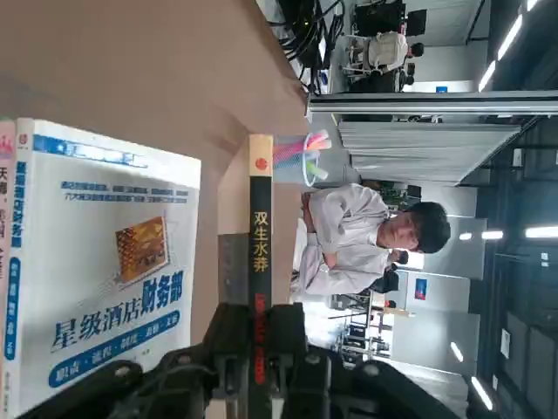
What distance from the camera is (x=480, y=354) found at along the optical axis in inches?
230.02

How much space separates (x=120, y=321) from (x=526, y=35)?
6037 millimetres

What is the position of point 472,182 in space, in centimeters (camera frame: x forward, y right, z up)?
(620.6, 352.6, 56.0)

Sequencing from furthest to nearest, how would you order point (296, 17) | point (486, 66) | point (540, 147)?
point (486, 66) > point (540, 147) > point (296, 17)

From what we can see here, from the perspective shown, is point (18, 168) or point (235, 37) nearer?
point (18, 168)

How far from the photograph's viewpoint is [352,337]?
6068 millimetres

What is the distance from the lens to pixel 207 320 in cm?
47.8

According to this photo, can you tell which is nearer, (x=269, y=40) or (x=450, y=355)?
(x=269, y=40)

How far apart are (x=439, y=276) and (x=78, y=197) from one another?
6.70 metres

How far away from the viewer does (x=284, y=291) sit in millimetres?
811

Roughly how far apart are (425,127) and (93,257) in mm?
4976

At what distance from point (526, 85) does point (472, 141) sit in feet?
3.69

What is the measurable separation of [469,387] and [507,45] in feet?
18.24

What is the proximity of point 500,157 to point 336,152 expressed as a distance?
2989 mm

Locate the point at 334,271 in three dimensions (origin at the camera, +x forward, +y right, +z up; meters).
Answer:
(1.358, 0.212, -0.236)

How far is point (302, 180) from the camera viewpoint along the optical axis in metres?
0.55

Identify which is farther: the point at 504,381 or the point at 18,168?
the point at 504,381

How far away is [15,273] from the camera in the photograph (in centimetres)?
19.0

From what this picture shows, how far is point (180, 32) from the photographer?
36.8 cm

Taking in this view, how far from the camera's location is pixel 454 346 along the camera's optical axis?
6.02 m

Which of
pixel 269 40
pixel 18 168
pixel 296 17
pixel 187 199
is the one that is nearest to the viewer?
pixel 18 168

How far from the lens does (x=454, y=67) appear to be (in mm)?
5523

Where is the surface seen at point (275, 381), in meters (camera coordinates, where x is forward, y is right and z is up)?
(0.112, -0.002, -0.056)
